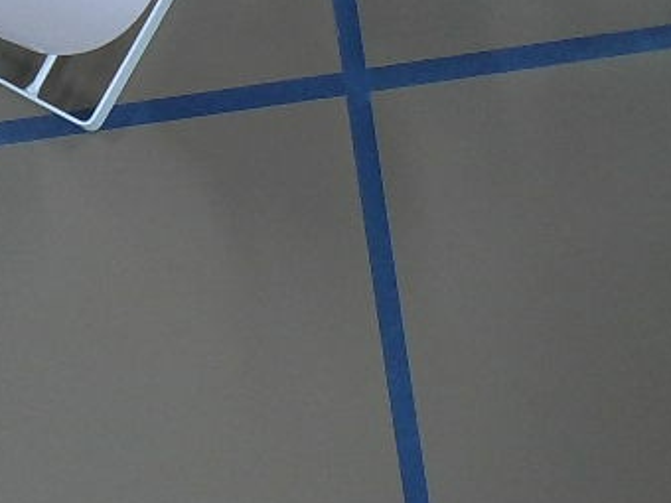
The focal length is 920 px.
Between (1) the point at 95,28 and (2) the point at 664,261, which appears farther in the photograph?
(2) the point at 664,261

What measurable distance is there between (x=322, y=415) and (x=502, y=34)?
0.176 metres

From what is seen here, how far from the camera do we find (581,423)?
1.264ft

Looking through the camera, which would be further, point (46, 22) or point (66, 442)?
point (66, 442)

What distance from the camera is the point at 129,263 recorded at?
38.0 centimetres

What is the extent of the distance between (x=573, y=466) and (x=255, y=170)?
180 mm

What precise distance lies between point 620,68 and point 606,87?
10mm

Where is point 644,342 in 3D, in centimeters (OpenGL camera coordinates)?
(12.7, -3.8, -38.8)

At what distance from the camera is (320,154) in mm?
386

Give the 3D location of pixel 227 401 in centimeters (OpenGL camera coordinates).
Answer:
(-4.5, -6.3, -37.9)

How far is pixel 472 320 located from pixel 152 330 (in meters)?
0.133

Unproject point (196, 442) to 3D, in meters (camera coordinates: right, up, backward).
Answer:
(-0.058, -0.080, -0.378)

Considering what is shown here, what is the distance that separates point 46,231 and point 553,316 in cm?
21.4

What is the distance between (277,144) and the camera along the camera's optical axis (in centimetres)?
38.5

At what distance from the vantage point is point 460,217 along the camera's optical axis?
0.387 metres

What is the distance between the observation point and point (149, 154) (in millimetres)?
382

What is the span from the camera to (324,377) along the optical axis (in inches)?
15.03

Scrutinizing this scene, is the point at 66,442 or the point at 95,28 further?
the point at 66,442

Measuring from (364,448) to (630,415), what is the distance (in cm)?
11.0

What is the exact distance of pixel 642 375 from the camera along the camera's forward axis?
387 millimetres

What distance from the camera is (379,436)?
38.2cm
